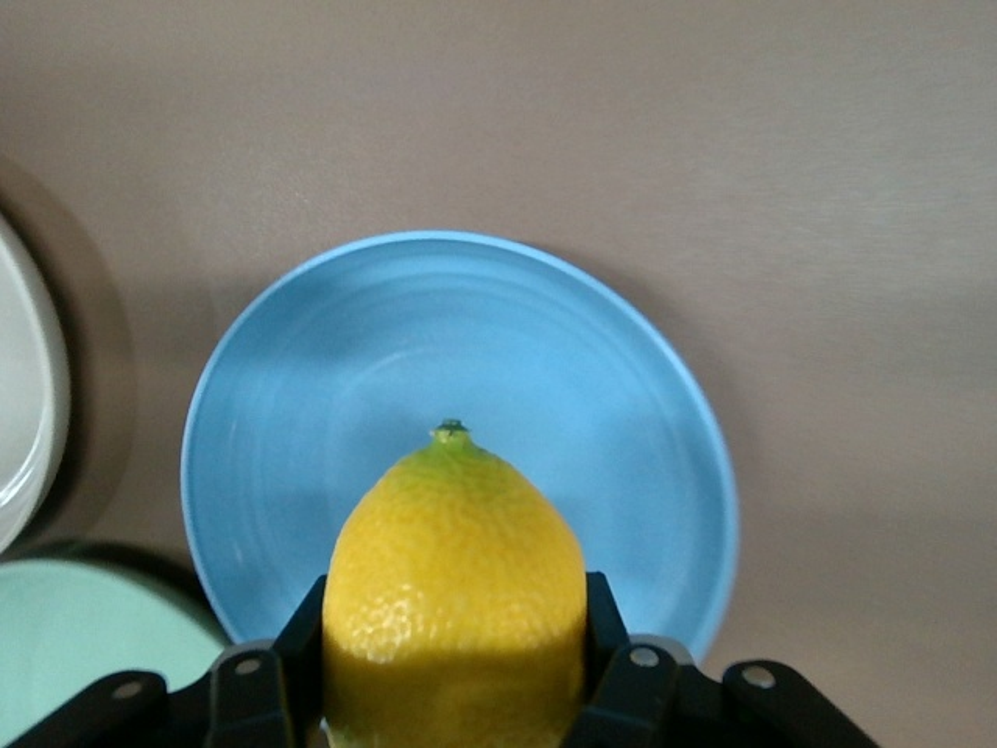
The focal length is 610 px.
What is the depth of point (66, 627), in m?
0.28
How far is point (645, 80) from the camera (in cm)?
19.8
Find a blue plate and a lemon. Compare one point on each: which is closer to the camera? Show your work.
Blue plate: at (396, 334), depth ≈ 22.2 cm
Lemon: at (455, 600), depth ≈ 11.4 cm
Depths: 11.4 < 22.2
Closer: lemon
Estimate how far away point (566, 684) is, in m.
0.12
